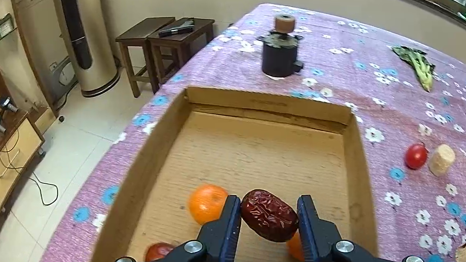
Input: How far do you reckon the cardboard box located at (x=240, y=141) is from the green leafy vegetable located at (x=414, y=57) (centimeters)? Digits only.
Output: 47.3
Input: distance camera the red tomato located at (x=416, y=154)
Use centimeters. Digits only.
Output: 24.4
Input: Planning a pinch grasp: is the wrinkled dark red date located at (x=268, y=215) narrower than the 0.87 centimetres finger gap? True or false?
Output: False.
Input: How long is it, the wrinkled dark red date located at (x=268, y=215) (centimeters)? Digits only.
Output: 3.1
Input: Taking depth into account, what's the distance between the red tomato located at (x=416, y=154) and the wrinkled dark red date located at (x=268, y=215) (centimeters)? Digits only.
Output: 22.5
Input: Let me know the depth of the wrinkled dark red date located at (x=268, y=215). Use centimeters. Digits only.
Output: 10.9
